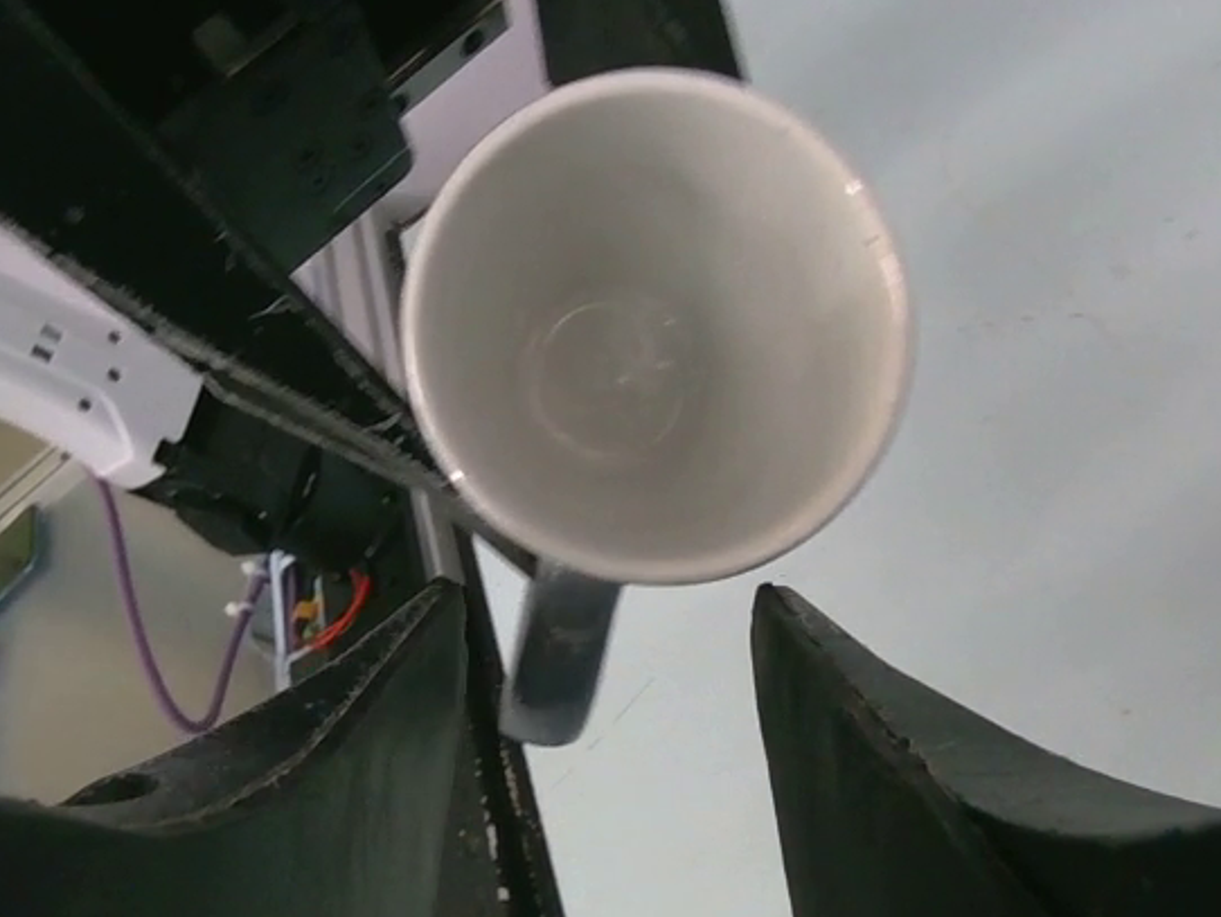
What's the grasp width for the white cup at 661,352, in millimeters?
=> 67
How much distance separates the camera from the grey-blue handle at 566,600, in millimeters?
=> 148
